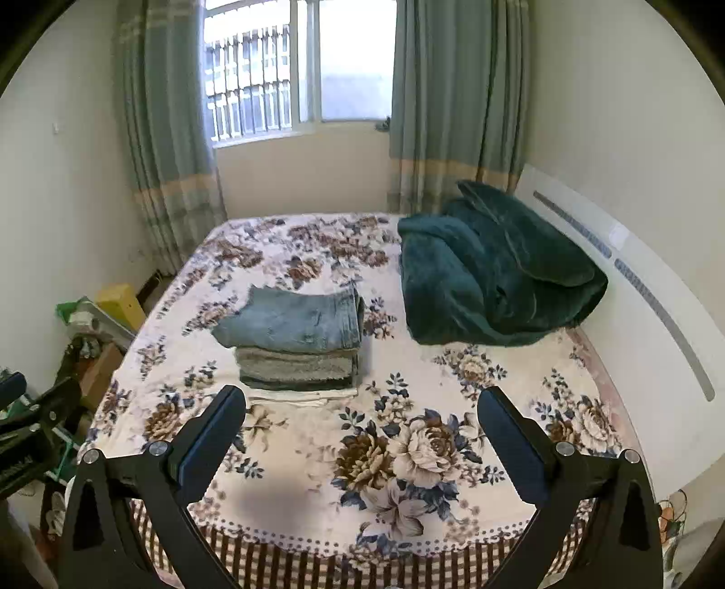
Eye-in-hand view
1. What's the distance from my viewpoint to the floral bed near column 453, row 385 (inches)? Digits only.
33.3
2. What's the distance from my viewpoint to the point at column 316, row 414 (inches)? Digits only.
29.7
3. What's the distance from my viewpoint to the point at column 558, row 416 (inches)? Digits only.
28.4
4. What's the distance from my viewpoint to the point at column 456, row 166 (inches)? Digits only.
66.6
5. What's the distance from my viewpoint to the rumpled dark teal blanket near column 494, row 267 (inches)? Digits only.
37.4
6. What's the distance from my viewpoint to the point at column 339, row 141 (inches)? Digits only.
65.8
